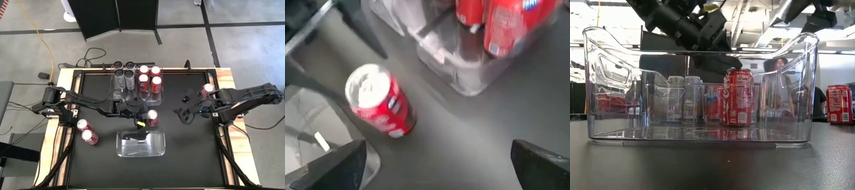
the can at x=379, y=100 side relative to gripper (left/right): Left
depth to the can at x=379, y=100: 23.7 cm
